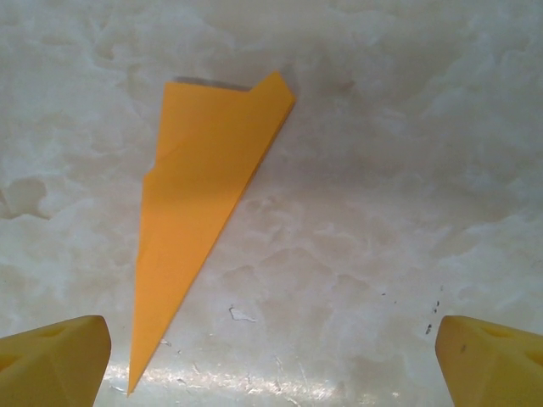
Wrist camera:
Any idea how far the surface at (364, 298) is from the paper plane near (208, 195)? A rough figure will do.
The real-world distance between the surface at (364, 298) and the paper plane near (208, 195) is approximately 112 mm.
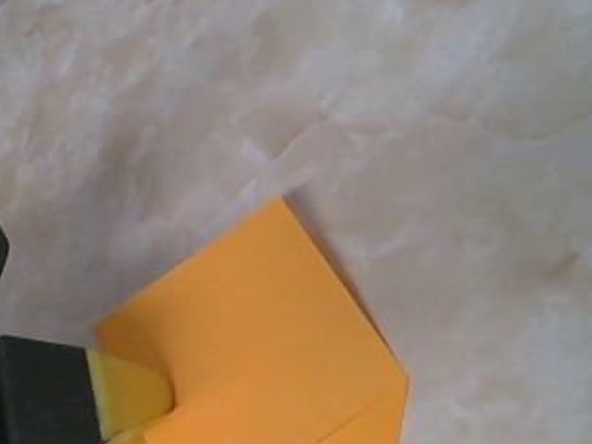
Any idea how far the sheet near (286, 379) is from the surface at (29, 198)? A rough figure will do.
The real-world distance between the sheet near (286, 379) and the surface at (29, 198) is approximately 279 mm.
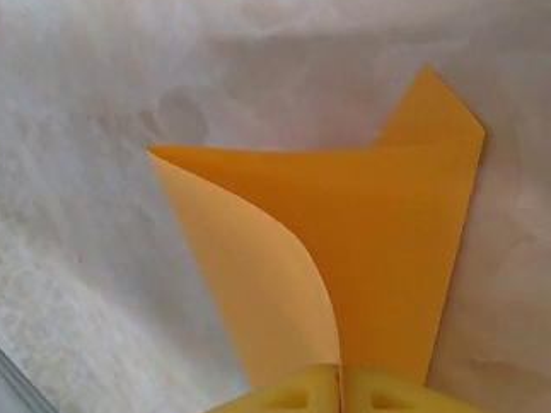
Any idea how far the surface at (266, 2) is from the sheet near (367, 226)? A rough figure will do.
The real-world distance between the surface at (266, 2) and the sheet near (367, 226) is approximately 56 mm.
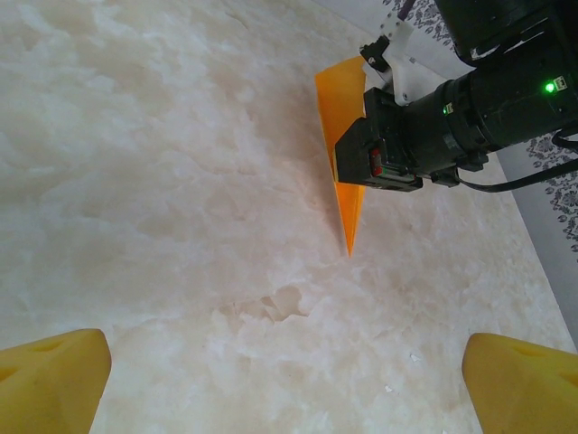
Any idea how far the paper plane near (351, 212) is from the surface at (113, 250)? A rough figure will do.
The real-world distance between the paper plane near (351, 212) and the surface at (113, 250) is approximately 210 mm.
